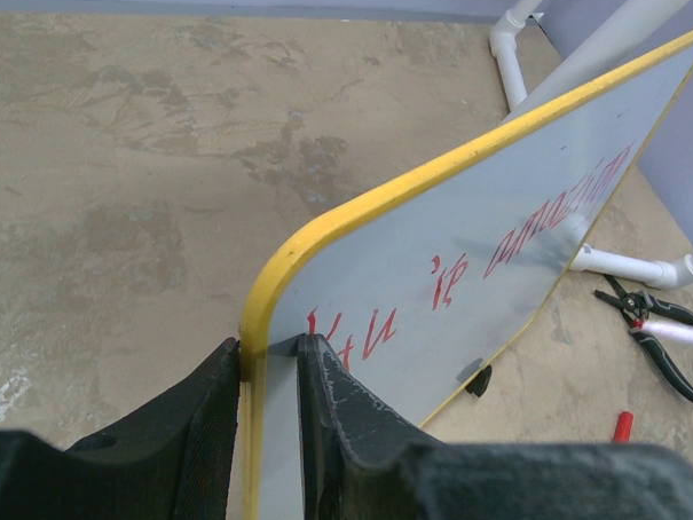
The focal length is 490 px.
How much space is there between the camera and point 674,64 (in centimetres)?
29.4

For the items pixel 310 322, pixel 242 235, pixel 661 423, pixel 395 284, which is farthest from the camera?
pixel 661 423

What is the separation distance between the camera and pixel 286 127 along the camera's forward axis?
0.50 metres

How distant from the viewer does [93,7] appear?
0.46 m

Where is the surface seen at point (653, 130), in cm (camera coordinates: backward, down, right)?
(-35.4, -8.9, 20.8)

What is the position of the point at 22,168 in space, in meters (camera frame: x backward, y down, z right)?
(-0.358, -0.071, -0.252)

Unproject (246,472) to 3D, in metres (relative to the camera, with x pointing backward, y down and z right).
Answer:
(-0.189, 0.083, -0.039)

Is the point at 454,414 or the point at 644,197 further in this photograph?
the point at 644,197

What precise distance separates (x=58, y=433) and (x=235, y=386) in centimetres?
26.2

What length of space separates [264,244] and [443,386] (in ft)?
0.61

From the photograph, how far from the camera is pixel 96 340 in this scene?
1.080 ft

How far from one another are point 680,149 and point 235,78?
0.67m

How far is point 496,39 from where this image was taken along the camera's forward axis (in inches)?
28.62

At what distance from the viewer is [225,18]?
1.746 feet

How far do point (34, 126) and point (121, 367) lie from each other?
21.4 centimetres

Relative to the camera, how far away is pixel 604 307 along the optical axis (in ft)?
1.96

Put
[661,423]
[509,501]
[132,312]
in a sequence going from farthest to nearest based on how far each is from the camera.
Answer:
[661,423] → [132,312] → [509,501]

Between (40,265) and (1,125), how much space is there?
12.8 centimetres

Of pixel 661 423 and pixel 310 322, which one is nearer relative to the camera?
pixel 310 322

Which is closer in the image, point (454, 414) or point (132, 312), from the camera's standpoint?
point (132, 312)

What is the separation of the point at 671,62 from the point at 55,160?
42.3 centimetres

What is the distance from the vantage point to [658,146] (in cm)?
80.2

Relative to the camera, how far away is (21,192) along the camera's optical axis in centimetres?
35.0
